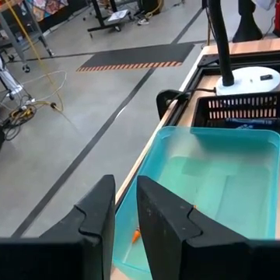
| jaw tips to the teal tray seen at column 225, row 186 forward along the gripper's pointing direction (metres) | 0.25 |
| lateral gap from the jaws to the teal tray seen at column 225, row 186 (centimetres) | right 18 |
